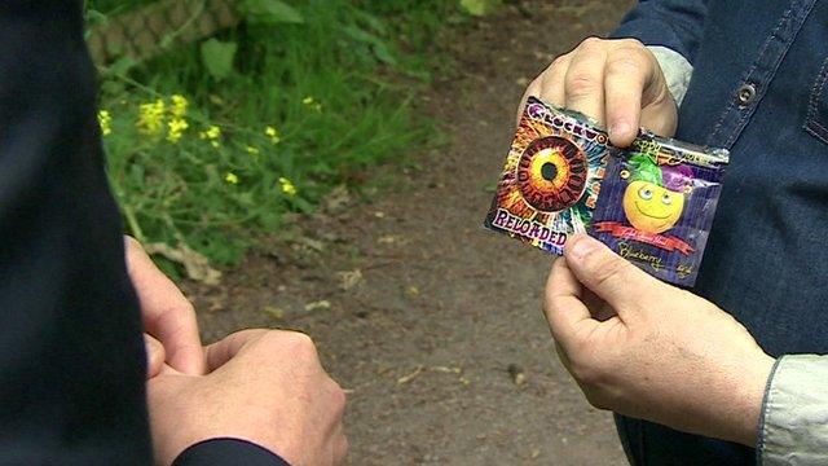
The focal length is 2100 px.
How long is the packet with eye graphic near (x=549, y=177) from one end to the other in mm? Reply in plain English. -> Best guess, 76 mm.
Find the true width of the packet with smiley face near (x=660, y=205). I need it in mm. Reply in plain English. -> It measures about 63 mm.
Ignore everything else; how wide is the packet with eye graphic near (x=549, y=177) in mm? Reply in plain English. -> 53 mm or so.
